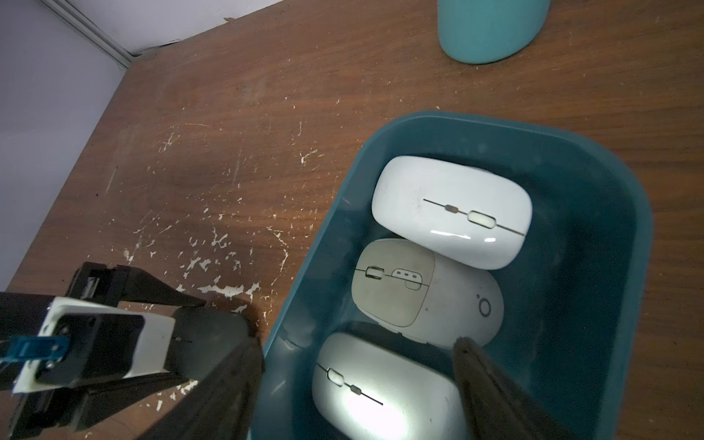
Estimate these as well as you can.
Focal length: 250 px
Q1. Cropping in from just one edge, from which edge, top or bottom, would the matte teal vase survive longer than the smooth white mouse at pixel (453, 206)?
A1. bottom

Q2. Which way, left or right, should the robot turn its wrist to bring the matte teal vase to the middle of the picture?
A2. right

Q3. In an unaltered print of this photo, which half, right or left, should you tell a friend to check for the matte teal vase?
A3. right

